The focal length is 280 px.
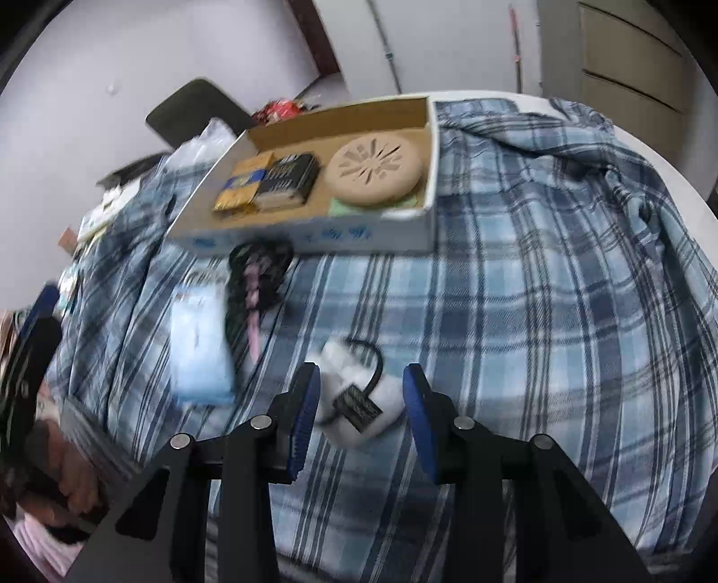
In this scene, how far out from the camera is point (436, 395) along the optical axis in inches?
3.64

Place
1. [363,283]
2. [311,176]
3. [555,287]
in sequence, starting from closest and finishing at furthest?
[555,287], [363,283], [311,176]

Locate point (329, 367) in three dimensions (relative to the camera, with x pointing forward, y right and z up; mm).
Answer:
(135, -14, -34)

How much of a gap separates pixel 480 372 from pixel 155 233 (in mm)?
400

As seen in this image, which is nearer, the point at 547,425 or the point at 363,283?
the point at 547,425

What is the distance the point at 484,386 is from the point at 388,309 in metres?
0.072

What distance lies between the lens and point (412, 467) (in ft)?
0.383

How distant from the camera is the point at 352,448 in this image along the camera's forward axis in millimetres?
129

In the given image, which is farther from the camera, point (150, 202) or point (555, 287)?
point (150, 202)

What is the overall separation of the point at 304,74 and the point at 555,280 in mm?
4002

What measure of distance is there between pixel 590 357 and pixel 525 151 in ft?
0.658

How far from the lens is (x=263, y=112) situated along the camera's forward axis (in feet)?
6.266

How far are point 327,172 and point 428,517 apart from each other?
0.251 meters

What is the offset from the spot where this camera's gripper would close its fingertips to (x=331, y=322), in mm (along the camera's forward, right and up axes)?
(43, -17, 22)

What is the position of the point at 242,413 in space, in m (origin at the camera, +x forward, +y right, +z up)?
(0.154, -0.073, -0.072)

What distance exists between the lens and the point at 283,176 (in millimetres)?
236

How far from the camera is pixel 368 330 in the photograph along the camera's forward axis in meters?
0.162

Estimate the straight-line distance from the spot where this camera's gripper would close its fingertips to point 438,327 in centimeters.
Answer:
5.3

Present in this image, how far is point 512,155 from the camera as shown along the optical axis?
0.207 m

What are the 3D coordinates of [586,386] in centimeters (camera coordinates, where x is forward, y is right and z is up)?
(10.6, 12.5, -4.7)

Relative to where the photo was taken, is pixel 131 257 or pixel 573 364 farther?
pixel 131 257

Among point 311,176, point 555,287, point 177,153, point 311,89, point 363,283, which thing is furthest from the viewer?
point 311,89

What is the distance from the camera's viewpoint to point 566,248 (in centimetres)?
14.9

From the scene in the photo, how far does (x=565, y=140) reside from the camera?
154 millimetres

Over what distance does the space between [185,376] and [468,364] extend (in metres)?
0.163

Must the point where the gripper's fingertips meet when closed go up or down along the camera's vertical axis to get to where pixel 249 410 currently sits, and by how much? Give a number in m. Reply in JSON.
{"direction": "down", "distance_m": 0.033}

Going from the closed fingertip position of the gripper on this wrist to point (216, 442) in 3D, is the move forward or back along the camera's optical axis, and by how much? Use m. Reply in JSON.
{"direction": "back", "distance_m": 0.059}
